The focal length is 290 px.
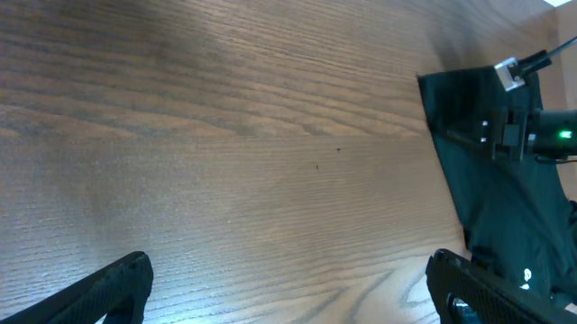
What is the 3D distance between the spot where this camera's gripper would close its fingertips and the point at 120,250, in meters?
0.19

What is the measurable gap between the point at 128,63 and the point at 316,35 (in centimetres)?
21.1

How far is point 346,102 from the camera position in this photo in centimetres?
36.6

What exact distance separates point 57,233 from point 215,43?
0.21m

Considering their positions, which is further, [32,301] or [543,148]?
[543,148]

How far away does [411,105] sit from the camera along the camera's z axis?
1.418 feet

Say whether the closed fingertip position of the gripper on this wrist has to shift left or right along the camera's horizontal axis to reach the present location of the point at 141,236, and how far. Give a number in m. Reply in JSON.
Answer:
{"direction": "left", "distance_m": 0.121}

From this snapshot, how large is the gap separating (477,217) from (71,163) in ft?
1.85

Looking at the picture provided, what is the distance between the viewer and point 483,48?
563mm

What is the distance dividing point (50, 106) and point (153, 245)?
13.1 centimetres

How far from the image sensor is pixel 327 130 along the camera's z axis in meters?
0.35

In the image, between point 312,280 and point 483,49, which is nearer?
point 312,280

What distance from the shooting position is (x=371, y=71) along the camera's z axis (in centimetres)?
39.4

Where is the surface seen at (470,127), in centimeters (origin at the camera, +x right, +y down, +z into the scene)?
(25.6, -5.0, 41.5)

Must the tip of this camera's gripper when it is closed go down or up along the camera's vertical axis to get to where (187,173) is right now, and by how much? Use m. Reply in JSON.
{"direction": "up", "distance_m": 0.024}

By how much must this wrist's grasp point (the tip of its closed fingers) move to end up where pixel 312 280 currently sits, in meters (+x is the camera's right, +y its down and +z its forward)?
(0.025, 0.096, 0.224)

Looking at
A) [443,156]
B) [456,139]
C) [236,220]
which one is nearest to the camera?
[236,220]

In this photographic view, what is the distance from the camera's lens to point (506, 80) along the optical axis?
0.37 metres

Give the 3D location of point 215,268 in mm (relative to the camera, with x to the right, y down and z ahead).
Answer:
(-69, 98, 267)

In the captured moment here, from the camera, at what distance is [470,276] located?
0.245ft

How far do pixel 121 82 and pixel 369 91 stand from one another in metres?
0.29

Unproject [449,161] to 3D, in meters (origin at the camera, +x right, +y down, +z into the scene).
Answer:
(0.255, -0.001, 0.468)

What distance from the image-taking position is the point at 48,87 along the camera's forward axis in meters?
0.21

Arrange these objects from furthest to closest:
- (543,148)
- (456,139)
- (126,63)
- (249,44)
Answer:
1. (456,139)
2. (543,148)
3. (249,44)
4. (126,63)

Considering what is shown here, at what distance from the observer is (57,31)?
0.723 ft

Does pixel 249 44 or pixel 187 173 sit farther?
pixel 249 44

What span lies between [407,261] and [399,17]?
356 millimetres
